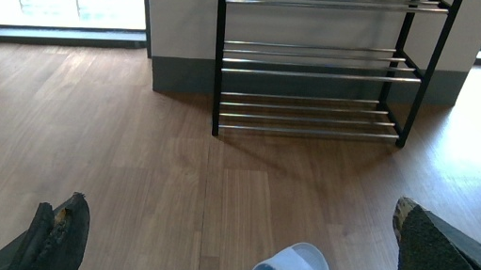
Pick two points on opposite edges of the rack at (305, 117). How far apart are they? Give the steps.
Physical span ≈ 49.6 cm
Edge pixels: (217, 11), (453, 21)
Span in the image = √((453 - 217)² + (21 - 11)²) = 236 px
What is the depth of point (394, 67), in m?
1.103
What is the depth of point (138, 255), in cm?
68.1
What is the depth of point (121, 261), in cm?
67.2
